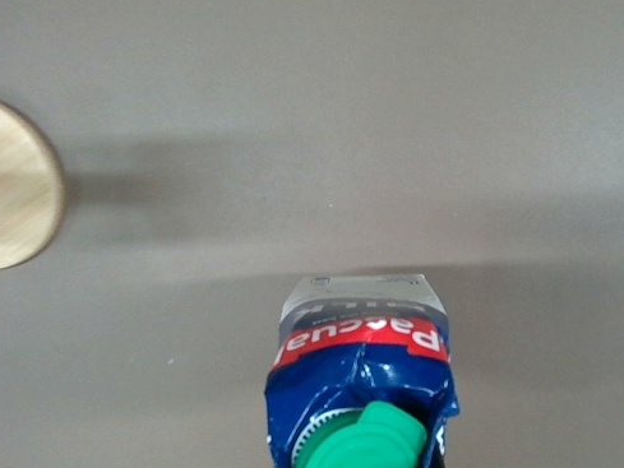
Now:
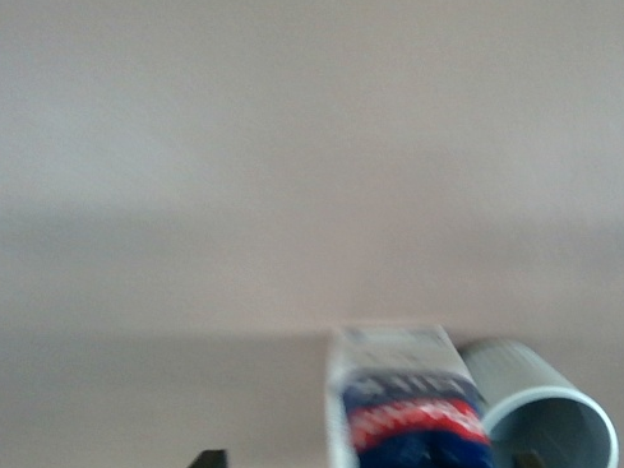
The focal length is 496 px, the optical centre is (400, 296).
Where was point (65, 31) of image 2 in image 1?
[498, 120]
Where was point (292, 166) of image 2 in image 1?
out of view
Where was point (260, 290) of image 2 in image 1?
out of view
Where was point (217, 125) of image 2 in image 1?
[612, 184]
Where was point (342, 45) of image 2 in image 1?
out of view
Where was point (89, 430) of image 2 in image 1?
[492, 444]
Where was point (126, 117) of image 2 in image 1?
[541, 184]
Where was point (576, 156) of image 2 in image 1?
out of view
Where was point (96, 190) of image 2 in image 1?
[512, 245]
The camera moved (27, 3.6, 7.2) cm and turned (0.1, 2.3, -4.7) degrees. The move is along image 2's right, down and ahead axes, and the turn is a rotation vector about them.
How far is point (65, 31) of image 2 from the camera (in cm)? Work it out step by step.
In image 1: (498, 120)
Lens distortion: small
Corrected for the turn = (498, 120) rotated by (-0.1, -2.3, 4.7) degrees = (491, 130)
Shift in x = 491 − 65 = 426 px
Pixels from centre = 491 − 400 = 91 px
Depth = (focal length × move right − pixels from centre × move ahead) ÷ shift = (496 × 27 − 91 × 7.2) ÷ 426 = (13392 − 655.2) ÷ 426 = 12736.8 ÷ 426 = 29.9 cm
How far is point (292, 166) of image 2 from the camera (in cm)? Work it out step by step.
In image 1: out of view, so can't triangulate
Depth by eye ≈ 32.1 cm
